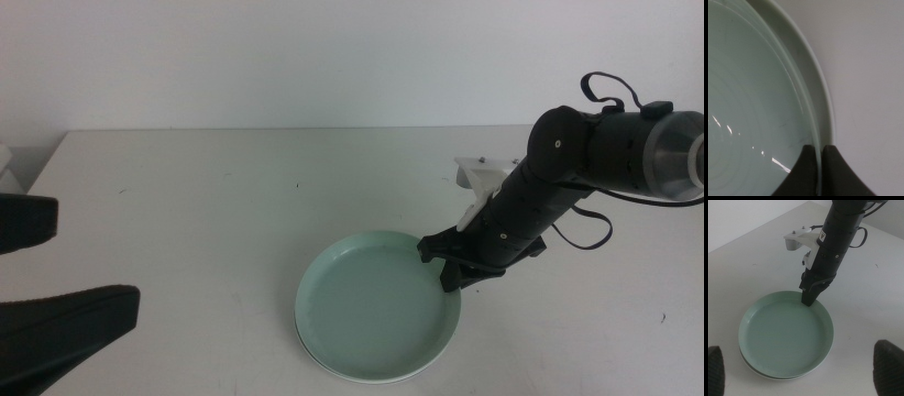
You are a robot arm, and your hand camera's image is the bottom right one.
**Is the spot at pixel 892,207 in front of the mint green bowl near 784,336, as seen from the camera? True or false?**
false

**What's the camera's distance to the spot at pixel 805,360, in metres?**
0.480

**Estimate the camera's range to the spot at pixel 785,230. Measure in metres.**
0.817

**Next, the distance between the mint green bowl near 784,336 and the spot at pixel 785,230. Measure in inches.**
16.8

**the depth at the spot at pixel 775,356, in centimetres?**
48.7

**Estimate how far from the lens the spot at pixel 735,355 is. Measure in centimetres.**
48.8

